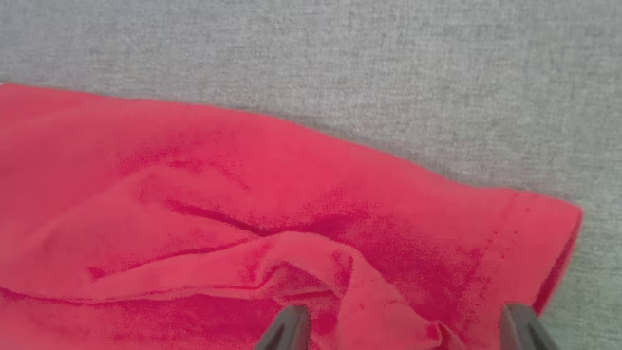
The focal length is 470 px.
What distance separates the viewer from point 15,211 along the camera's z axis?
0.631 feet

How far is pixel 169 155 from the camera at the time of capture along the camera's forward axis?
0.169 meters

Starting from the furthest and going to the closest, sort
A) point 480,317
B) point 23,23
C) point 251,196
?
point 23,23 → point 251,196 → point 480,317

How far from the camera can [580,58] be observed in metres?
0.134

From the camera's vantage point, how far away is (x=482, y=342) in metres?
0.113

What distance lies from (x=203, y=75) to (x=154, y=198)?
0.170ft

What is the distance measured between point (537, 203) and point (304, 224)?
0.068 meters

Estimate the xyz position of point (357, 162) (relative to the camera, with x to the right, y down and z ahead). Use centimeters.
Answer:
(1.4, -0.4, 14.0)

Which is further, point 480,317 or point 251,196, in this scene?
point 251,196

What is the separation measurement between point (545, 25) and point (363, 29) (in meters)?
0.059

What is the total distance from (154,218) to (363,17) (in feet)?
0.319

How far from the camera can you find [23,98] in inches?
8.37

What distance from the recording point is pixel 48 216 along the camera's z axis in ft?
0.609

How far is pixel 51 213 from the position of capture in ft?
0.608

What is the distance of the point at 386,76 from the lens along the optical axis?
159 mm

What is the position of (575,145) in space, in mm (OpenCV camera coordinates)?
(77, -9, 129)

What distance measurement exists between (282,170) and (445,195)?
0.052 meters

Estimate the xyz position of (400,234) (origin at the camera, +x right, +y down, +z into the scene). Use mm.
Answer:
(25, 17, 129)

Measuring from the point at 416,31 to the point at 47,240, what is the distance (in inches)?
5.75

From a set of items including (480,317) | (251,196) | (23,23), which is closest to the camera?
(480,317)

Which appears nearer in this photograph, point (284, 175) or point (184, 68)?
point (284, 175)

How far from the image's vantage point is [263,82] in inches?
7.02
